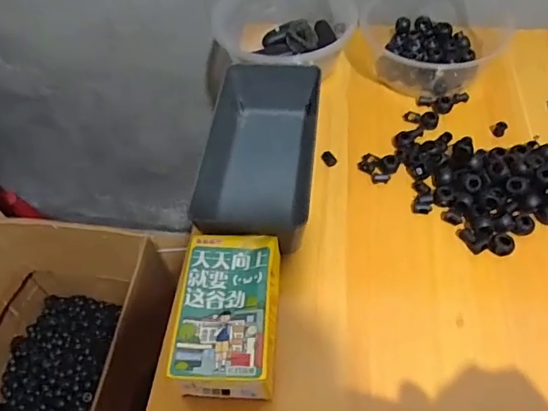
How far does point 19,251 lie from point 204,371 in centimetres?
62.5

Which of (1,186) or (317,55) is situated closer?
(317,55)

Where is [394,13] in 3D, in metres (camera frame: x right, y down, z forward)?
(0.137, -0.219, 0.555)

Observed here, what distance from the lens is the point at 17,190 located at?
1.01 m

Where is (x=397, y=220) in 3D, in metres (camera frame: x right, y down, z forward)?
(0.104, 0.012, 0.410)

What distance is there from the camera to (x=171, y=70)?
2.218ft

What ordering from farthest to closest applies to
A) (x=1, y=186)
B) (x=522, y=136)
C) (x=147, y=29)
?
(x=1, y=186)
(x=147, y=29)
(x=522, y=136)

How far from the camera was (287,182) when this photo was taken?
45.1 centimetres

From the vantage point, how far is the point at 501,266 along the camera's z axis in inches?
14.80

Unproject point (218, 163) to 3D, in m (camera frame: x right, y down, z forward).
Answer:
(-0.049, -0.037, 0.430)

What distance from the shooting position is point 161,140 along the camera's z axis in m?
0.81

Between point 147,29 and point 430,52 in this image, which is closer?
point 430,52

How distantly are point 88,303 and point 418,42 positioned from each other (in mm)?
735

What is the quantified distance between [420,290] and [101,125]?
63.5 centimetres

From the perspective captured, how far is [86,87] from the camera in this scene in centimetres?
75.5

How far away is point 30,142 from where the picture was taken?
0.88 m

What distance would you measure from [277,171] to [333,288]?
138mm

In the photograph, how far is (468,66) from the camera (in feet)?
1.68

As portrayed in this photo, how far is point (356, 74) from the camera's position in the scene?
522mm

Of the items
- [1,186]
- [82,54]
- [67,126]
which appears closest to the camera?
[82,54]

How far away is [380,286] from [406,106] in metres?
0.20

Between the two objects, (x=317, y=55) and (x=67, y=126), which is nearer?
(x=317, y=55)

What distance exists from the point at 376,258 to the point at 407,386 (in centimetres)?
10.0
